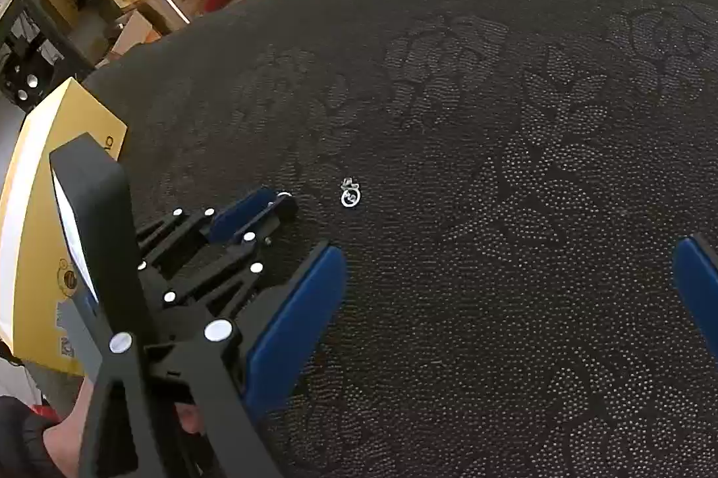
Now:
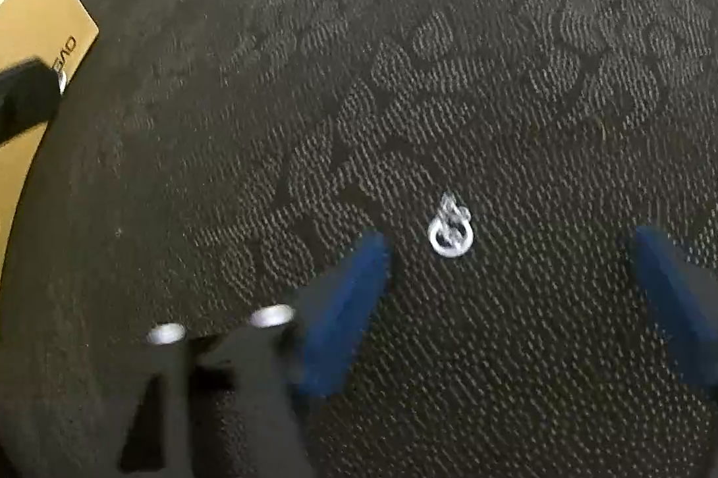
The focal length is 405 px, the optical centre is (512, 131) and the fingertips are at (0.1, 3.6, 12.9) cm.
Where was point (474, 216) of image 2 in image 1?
[360, 186]
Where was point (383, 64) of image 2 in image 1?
[313, 115]
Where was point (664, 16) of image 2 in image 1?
[472, 42]
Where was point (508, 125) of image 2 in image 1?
[375, 136]
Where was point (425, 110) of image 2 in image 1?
[335, 137]
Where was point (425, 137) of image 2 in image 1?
[336, 151]
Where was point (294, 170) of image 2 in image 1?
[278, 184]
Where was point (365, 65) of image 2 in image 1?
[304, 118]
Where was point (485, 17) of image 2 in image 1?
[363, 73]
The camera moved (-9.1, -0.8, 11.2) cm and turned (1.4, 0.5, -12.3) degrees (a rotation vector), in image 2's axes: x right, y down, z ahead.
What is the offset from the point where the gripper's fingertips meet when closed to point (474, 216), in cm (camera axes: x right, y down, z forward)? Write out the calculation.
Match in image 1: (360, 186)
Lens distortion: too large to triangulate
Depth by eye ≈ 12.6 cm
Right of the camera = (x − centre x) × depth ÷ focal length = (474 − 512) × 12.6 ÷ 405 = -1.2 cm
Down from the camera = (y − centre y) × depth ÷ focal length = (216 − 131) × 12.6 ÷ 405 = 2.6 cm
Offset = (right, down, depth) − fingertips = (-1.2, 2.6, 12.6) − (0.1, 3.6, 12.9) = (-1.3, -1.0, -0.3) cm
Between the fingers? yes
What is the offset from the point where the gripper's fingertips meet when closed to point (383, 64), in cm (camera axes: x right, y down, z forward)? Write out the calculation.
Match in image 1: (313, 115)
Lens distortion: too large to triangulate
Depth by eye ≈ 16.2 cm
Right of the camera ≈ -5.4 cm
Down from the camera ≈ -2.8 cm
Offset = (right, down, depth) − fingertips = (-5.4, -2.8, 16.2) − (0.1, 3.6, 12.9) = (-5.5, -6.4, 3.3) cm
Between the fingers? no
